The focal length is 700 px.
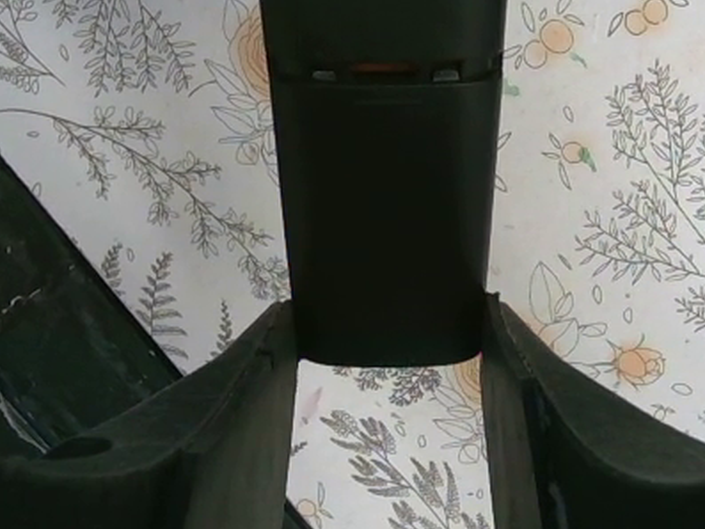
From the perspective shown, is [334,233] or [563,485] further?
[334,233]

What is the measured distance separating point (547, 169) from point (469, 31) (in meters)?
0.16

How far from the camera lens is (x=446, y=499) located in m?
0.30

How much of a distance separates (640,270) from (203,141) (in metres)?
0.17

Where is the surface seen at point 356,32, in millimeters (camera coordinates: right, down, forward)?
(1, -36, 106)

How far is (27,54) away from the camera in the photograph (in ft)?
0.86

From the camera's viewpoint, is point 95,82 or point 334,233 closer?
point 334,233

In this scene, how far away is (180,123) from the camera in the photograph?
0.26m

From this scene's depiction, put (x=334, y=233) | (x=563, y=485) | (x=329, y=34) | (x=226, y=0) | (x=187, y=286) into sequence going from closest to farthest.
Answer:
(x=563, y=485), (x=329, y=34), (x=334, y=233), (x=226, y=0), (x=187, y=286)

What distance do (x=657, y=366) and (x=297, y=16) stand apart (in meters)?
0.23

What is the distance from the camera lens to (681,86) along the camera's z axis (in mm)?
246

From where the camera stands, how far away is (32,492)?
4.4 cm

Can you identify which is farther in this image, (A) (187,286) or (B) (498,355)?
(A) (187,286)

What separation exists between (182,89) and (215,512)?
215 mm

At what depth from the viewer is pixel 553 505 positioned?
0.07 meters

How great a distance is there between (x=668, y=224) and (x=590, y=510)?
227 millimetres

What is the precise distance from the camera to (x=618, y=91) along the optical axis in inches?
9.80

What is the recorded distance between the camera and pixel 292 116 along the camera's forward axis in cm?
11.5

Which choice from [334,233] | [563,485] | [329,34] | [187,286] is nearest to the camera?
[563,485]

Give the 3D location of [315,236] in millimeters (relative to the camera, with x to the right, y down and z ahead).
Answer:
(-7, -5, 128)

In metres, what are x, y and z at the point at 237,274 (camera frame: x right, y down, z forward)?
(-0.045, 0.004, 0.278)

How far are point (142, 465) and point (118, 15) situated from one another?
9.12 inches

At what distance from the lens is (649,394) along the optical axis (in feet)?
0.91
